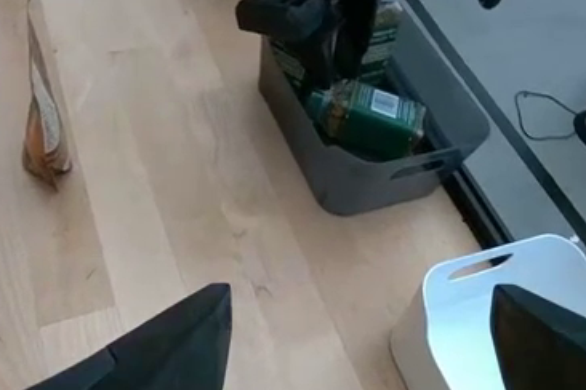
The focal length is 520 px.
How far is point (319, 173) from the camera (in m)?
0.41
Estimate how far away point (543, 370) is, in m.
0.09
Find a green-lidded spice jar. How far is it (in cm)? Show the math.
Position in the image: (370, 120)
Opposite edges: (308, 99), (419, 140)
Size in pixels = √((419 - 308)² + (140 - 99)²) = 118 px
Actual size ≈ 10.3 cm
Depth = focal length × actual size / size in pixels = 520 × 10.3 / 118 = 45.4 cm
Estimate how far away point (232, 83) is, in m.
0.49
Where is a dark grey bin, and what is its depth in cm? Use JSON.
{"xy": [357, 186], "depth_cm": 40.2}
